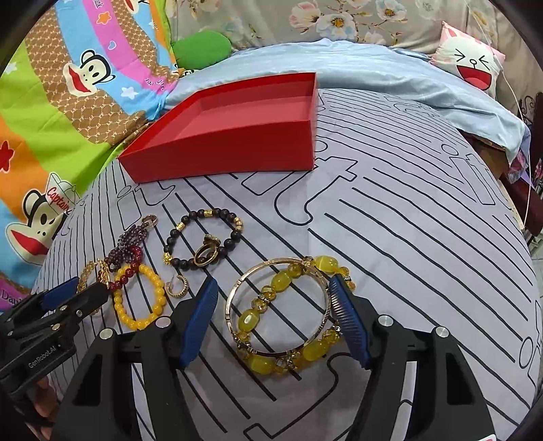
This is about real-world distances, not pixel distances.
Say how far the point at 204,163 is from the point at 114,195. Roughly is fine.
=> 0.18 m.
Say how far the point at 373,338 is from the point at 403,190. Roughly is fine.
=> 0.14 m.
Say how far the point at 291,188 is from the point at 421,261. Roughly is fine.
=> 0.12 m.
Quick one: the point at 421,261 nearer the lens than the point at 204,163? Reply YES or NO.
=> YES.
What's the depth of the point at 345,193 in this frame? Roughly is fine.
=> 0.16 m.
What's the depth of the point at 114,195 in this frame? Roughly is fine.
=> 0.25 m.
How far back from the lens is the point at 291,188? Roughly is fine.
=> 0.18 m.
